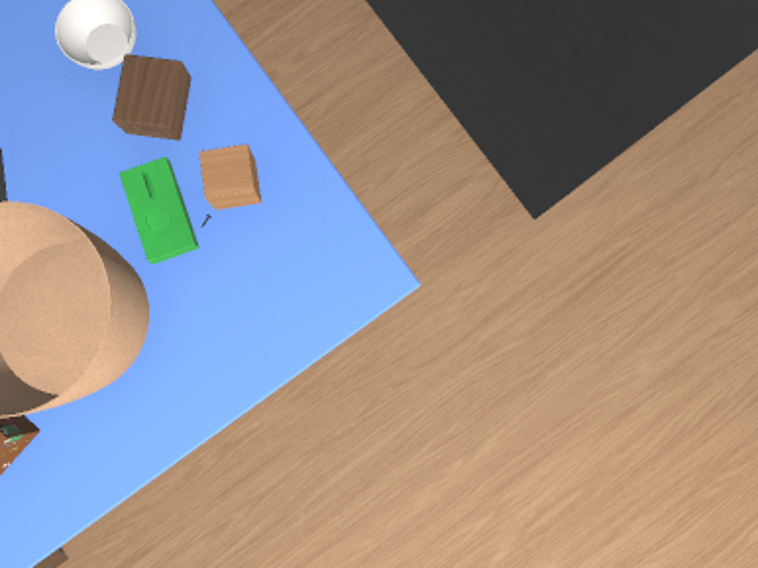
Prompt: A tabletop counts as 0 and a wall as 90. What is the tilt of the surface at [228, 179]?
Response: 0 deg

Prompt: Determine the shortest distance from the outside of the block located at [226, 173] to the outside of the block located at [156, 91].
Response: 5 cm

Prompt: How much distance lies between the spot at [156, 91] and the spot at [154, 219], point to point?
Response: 13 cm

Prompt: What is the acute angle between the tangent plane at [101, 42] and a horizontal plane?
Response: 0 deg

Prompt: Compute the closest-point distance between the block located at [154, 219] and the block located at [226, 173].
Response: 3 cm

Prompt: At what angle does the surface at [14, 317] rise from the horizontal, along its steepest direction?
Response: 0 deg

